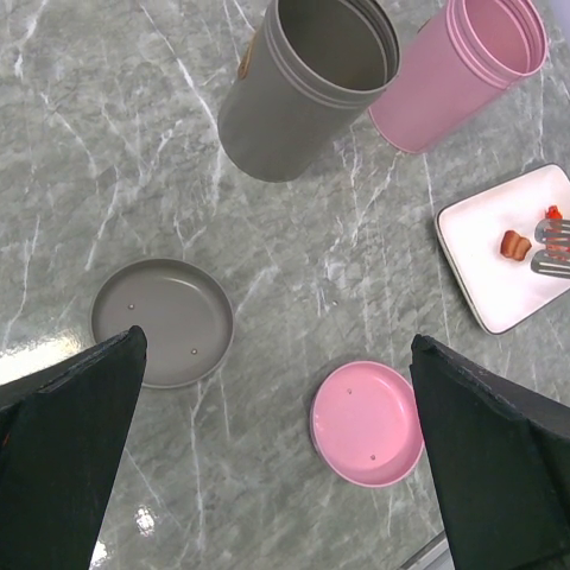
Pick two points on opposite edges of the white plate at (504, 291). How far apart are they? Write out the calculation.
True size ≈ 15.3 cm
Edge pixels: (493, 188), (548, 302)
Size in the image = √((548 − 493)² + (302 − 188)²) = 127 px
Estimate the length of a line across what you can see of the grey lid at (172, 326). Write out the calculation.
True size ≈ 11.3 cm
Edge pixels: (114, 274), (217, 366)
Size in the image = √((217 − 114)² + (366 − 274)²) = 138 px
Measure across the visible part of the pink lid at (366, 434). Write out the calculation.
True size ≈ 11.1 cm
Edge pixels: (352, 364), (377, 486)
Size in the image = √((377 − 352)² + (486 − 364)²) = 125 px
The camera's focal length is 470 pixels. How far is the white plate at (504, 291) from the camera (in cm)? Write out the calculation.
Depth = focal length × true size ÷ size in the image = 470 × 15.3 ÷ 127 = 56.6 cm
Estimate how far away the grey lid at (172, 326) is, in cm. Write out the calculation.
Depth = focal length × true size ÷ size in the image = 470 × 11.3 ÷ 138 = 38.5 cm
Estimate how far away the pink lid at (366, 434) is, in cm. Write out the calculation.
Depth = focal length × true size ÷ size in the image = 470 × 11.1 ÷ 125 = 41.7 cm
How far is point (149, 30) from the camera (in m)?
0.45
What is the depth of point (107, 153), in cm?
40.7
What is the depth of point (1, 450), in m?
0.08
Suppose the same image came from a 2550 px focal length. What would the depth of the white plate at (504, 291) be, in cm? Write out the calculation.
Depth = focal length × true size ÷ size in the image = 2550 × 15.3 ÷ 127 = 307.2 cm
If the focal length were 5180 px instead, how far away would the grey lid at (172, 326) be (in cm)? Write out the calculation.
Depth = focal length × true size ÷ size in the image = 5180 × 11.3 ÷ 138 = 424.2 cm
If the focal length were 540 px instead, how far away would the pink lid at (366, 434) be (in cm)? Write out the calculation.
Depth = focal length × true size ÷ size in the image = 540 × 11.1 ÷ 125 = 48.0 cm
